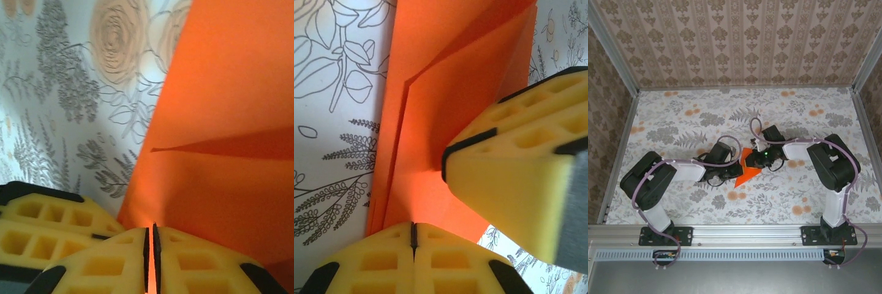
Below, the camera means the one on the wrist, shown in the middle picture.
gripper-frame in-plane TCP move to the paper at column 456, row 92 (cm; positive means right and down): 1.7, -5.0
